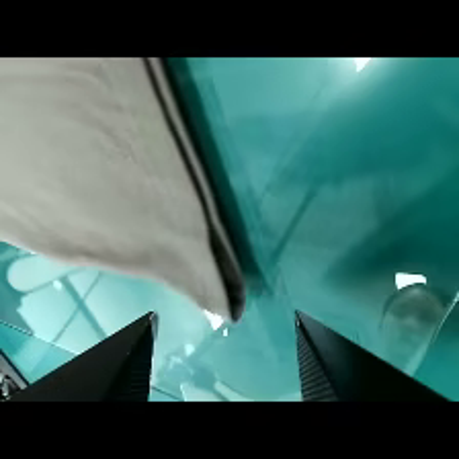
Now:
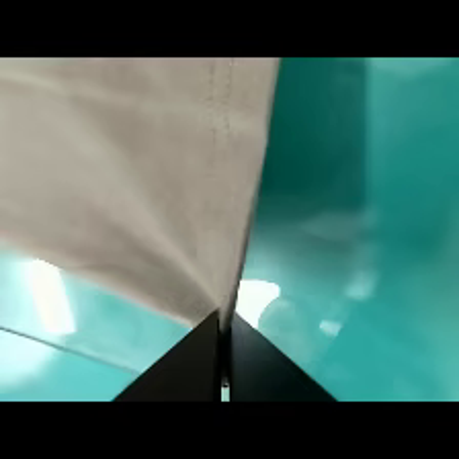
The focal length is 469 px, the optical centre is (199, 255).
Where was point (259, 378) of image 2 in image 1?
on the gripper
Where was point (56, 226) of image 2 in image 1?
[109, 283]
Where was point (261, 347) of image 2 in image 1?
on the gripper
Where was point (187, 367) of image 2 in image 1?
on the gripper
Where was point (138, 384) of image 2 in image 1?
on the gripper
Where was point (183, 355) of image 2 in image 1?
on the gripper
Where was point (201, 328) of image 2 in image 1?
on the gripper
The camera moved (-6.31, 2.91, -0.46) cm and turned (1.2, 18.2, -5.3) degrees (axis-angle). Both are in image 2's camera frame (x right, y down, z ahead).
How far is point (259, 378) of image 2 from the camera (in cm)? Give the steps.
Same point in image 1: it moves with the camera, so can't triangulate
Depth by eye: about 11.5 cm
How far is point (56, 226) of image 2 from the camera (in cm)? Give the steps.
Same point in image 1: (109, 283)
Lens distortion: small
With the camera's turn undone = (109, 283) rotated by (-1.2, -18.2, 5.3) degrees = (-65, 280)
Shift in x = -65 - 56 = -121 px
Pixels from centre = -65 - 199 = -264 px
Depth = (focal length * move right - pixels from centre * move ahead) / shift = (469 * (-6.31) - (-264) * (-0.46)) / (-121) = (-2959.39 - 121.44) / (-121) = -3080.83 / (-121) = 25.5 cm
